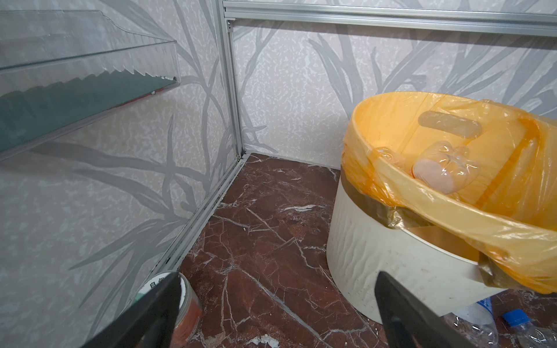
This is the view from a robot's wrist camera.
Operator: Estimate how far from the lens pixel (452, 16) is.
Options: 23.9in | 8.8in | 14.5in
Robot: 14.5in
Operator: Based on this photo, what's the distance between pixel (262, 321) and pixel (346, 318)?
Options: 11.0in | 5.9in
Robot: 5.9in
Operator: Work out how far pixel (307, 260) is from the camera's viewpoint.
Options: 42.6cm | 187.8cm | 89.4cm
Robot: 42.6cm
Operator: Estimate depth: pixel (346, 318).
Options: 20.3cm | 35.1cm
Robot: 35.1cm
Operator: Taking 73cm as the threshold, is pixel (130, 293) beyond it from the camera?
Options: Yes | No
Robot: No
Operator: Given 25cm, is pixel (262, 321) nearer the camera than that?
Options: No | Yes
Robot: No
